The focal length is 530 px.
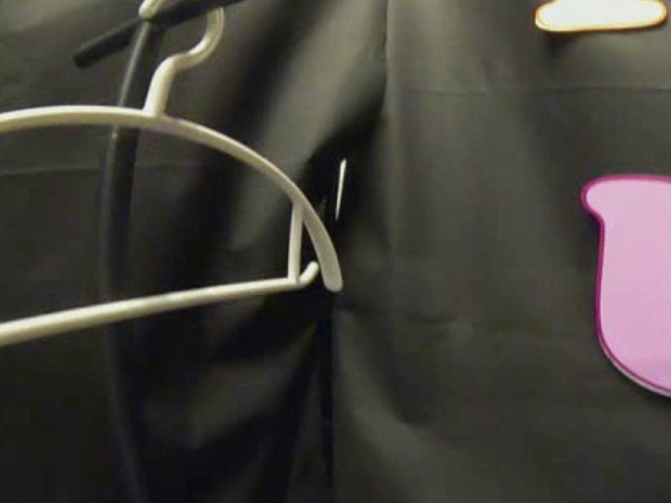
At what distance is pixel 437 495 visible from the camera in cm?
59.4

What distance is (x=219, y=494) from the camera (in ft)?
1.774

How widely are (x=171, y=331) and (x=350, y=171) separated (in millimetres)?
357

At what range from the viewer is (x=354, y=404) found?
683 millimetres

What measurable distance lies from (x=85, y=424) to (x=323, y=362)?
0.355 m

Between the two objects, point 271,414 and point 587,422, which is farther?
point 271,414

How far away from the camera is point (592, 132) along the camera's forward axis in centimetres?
56.6

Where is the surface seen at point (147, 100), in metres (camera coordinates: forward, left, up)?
(0.220, 0.090, 0.082)

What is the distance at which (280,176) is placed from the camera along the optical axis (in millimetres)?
318

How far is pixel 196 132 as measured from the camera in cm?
24.5

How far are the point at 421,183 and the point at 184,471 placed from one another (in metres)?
0.483

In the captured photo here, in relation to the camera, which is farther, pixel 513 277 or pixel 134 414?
pixel 513 277

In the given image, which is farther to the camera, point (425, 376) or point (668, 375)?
point (425, 376)

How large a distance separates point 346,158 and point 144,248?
0.339 m

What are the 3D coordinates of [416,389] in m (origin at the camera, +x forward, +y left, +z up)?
(0.634, -0.100, -0.199)

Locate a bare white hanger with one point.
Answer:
(36,238)

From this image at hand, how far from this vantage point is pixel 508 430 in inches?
21.99

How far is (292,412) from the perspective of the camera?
0.661m
